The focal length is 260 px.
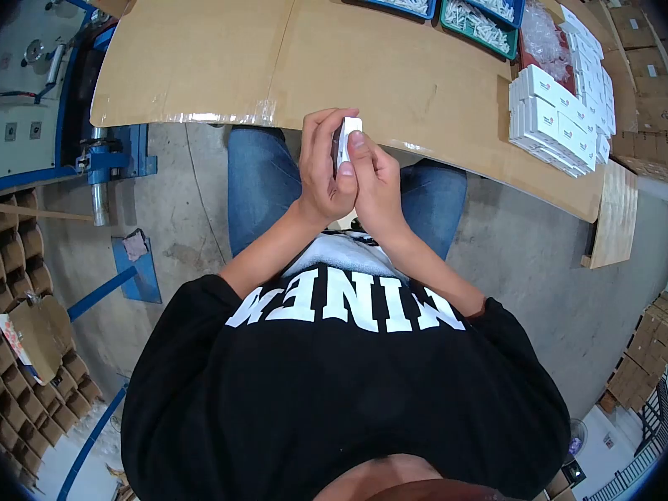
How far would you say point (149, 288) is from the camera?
4.440 ft

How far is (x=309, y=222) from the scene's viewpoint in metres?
0.335

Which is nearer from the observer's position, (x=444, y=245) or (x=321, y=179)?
(x=321, y=179)

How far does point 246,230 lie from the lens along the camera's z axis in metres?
0.489

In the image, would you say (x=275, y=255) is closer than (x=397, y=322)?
No

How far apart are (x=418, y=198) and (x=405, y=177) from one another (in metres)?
0.146

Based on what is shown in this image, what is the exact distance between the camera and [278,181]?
1.650 ft

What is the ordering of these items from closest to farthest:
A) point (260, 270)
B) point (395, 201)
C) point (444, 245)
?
point (395, 201) < point (260, 270) < point (444, 245)

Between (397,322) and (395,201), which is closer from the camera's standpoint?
(397,322)

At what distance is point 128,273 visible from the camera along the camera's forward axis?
125.5 centimetres

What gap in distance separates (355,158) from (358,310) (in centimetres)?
15.9

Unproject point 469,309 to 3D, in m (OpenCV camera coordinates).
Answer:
(0.204, 0.090, 0.343)

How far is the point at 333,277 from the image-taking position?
0.285 metres

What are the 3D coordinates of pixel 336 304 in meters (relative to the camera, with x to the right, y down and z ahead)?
(0.002, 0.053, 0.247)

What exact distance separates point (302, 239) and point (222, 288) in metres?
0.132

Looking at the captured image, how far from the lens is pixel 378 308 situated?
26.8cm

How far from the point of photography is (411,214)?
54.8 centimetres

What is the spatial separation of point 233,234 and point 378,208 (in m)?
0.359

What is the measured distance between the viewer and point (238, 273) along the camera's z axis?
0.344 meters

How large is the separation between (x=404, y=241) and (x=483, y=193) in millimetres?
1296

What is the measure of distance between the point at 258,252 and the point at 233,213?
219 millimetres

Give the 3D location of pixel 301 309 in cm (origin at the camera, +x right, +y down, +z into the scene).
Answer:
(-3.2, 5.7, 24.4)

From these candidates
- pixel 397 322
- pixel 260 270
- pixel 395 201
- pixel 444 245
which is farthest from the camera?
pixel 444 245
